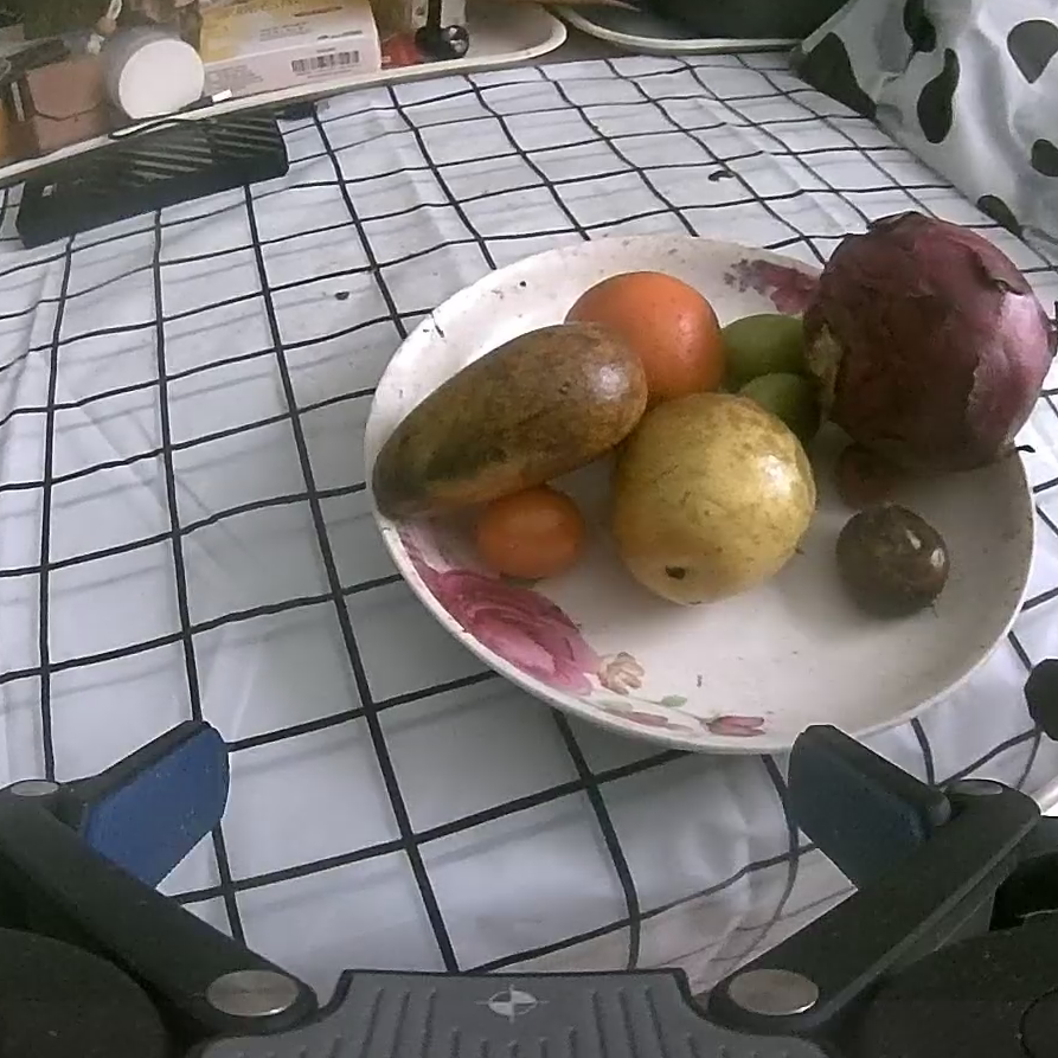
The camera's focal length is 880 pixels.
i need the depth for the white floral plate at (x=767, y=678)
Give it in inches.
8.9 inches
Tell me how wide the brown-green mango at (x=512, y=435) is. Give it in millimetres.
36 millimetres
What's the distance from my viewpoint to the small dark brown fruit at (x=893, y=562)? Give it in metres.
0.230 metres
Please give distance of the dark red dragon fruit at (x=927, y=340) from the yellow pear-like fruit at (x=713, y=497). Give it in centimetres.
7.5 centimetres
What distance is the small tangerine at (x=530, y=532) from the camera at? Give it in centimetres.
23.5 centimetres
